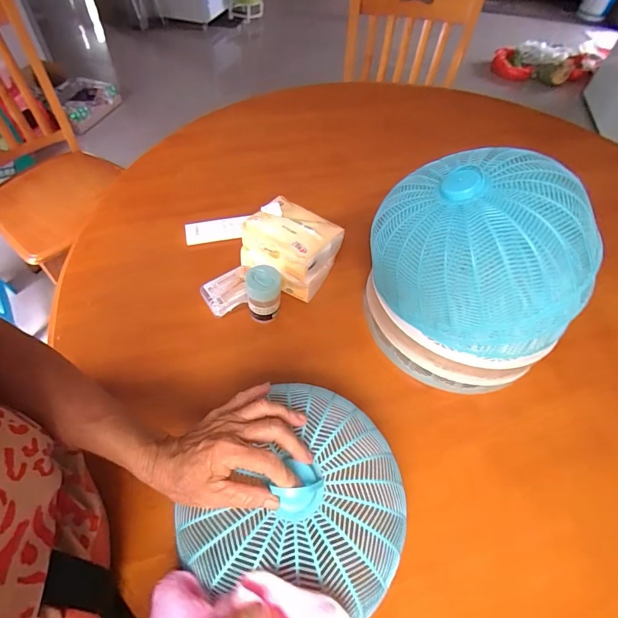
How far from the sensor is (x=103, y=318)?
55.1 cm

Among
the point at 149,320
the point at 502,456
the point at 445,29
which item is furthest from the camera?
the point at 445,29

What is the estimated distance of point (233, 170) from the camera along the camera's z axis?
754 mm

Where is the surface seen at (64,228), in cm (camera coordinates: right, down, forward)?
(-73.5, -24.4, 107.8)

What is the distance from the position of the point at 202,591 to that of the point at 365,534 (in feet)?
0.466

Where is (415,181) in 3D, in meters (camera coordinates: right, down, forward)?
(0.128, -0.157, 0.457)

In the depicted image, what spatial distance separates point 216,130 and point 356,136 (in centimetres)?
32.2

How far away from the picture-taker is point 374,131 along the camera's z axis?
84.8 centimetres

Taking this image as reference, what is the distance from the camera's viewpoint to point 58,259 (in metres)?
1.057

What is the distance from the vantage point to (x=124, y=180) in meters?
0.745

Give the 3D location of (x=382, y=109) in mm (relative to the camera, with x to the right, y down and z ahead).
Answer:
(172, -476, 875)

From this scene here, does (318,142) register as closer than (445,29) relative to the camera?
Yes

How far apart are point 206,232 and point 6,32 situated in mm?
1110

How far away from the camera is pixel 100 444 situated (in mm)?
327

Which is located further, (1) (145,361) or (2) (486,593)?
(1) (145,361)

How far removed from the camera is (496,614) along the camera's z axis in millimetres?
395

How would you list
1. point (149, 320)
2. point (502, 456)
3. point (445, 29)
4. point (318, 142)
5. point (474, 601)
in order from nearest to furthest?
point (474, 601) → point (502, 456) → point (149, 320) → point (318, 142) → point (445, 29)

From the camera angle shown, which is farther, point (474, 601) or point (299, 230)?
point (299, 230)

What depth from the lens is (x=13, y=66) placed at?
1.084 meters

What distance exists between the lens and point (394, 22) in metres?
1.230

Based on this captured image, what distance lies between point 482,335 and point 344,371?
0.177m

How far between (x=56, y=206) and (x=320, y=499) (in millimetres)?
1193

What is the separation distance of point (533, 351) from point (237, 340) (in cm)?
36.8
